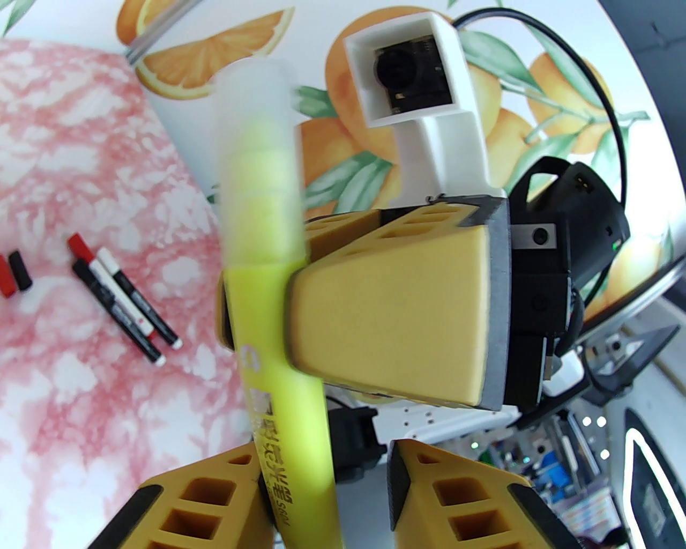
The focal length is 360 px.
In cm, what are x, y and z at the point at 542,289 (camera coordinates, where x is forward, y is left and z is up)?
(10.4, -6.9, -0.4)

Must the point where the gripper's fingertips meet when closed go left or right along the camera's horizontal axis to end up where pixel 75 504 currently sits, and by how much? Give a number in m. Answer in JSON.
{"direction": "left", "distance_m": 0.199}

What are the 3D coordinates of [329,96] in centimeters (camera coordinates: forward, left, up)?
(57.0, 0.5, 30.9)

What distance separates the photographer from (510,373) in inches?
4.11

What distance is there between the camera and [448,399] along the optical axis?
6.0 centimetres

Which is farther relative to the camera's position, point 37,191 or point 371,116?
point 37,191

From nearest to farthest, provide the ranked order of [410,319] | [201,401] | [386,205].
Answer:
[410,319] < [201,401] < [386,205]

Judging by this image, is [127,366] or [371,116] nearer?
[371,116]

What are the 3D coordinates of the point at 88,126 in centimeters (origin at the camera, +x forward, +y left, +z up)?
(38.8, 35.0, 21.4)

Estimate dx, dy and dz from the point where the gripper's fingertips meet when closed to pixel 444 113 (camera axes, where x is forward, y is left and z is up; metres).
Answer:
(0.023, -0.045, 0.103)

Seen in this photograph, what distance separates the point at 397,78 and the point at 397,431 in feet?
1.183

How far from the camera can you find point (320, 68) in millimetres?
554

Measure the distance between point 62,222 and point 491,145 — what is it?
0.646m

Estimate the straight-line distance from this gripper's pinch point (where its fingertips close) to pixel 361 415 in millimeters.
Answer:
314

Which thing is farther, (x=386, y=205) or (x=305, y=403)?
(x=386, y=205)

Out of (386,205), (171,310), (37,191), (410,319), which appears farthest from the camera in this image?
(386,205)

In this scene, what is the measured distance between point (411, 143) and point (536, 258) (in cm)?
6.6

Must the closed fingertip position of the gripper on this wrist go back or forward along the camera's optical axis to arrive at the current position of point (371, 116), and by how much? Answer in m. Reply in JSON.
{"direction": "forward", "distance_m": 0.037}

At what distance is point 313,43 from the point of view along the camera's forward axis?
1.767ft

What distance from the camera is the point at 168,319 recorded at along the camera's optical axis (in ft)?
1.316

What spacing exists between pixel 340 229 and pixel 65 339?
302 mm

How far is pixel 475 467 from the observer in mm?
70

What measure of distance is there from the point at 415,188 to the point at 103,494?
0.322 metres

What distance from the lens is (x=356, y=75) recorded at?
12.3 centimetres

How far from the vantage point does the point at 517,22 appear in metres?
0.455

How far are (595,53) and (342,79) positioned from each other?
517 mm

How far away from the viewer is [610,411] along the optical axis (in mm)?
2776
